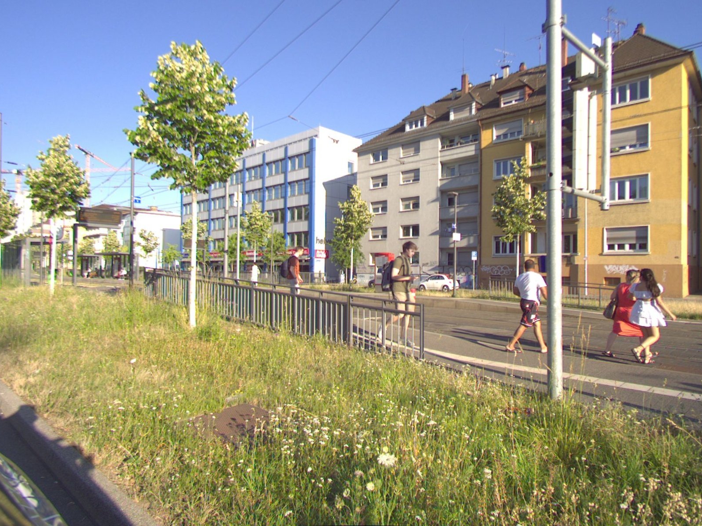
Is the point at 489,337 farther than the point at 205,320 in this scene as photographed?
Yes

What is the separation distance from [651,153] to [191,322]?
102ft

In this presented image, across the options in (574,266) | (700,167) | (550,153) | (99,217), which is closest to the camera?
(550,153)

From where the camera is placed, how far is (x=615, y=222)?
29.5 m

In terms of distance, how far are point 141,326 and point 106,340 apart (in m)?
0.64

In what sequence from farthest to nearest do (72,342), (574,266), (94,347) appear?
(574,266) → (72,342) → (94,347)

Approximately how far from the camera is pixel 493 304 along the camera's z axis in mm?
15427

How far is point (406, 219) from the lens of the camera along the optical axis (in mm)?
44851

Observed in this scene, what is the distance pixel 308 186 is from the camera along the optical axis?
2175 inches

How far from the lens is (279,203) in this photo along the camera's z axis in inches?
2352

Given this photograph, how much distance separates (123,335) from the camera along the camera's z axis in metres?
8.29

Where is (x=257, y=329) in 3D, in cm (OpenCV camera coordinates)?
(-189, 131, 893)

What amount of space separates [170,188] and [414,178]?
38527 millimetres

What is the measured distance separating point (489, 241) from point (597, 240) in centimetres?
970

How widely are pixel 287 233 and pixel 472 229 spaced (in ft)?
86.8

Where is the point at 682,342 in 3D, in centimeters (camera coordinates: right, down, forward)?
(675, 157, 873)

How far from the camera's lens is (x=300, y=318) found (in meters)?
7.96

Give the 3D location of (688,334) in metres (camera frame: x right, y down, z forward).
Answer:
(7.90, 1.62, 10.03)

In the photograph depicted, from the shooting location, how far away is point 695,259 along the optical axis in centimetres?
3167

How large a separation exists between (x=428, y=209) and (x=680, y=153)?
20.7 meters

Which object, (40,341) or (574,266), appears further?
(574,266)

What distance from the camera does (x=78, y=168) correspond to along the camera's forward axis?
15.4 meters

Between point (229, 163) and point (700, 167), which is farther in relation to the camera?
point (700, 167)
